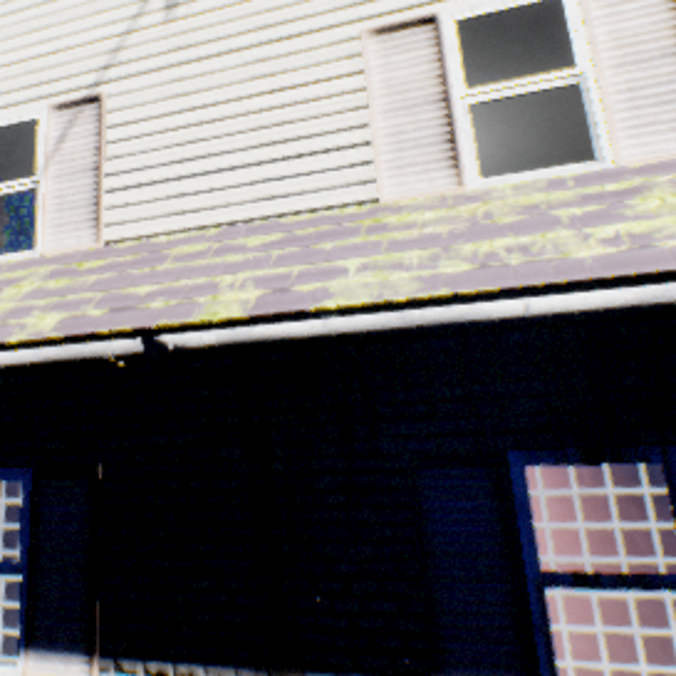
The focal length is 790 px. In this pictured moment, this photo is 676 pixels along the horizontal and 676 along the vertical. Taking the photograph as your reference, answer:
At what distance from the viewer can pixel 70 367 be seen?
18.9 feet

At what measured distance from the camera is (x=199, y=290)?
228 inches

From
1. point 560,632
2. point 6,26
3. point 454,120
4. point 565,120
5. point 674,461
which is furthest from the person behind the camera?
point 565,120

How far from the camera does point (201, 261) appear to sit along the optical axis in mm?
6270

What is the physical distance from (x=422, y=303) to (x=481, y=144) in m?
7.10

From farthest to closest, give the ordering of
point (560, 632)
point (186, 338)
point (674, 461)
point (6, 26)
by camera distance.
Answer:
1. point (560, 632)
2. point (6, 26)
3. point (674, 461)
4. point (186, 338)

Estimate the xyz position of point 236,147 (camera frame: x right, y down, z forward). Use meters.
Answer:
(-0.90, -1.72, 6.87)

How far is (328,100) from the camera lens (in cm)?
669

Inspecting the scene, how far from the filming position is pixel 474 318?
4.77 m

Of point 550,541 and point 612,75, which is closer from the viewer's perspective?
point 612,75

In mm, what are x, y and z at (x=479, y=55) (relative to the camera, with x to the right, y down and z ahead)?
(1564, -3163, 8723)

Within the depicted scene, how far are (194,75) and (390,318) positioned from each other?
360 centimetres

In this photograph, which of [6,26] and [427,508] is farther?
[6,26]

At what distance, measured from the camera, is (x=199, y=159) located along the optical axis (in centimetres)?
696

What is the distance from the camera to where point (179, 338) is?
5.21 m

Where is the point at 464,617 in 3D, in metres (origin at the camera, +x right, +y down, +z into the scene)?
(0.78, 1.78, 6.00)

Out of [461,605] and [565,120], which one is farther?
[565,120]

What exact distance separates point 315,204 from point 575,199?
6.63ft

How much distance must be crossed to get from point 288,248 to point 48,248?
2.65 metres

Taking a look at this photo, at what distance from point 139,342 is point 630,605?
21.4 ft

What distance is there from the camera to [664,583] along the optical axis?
19.0 feet

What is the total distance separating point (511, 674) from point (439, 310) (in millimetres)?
2558

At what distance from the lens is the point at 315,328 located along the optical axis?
4989 mm
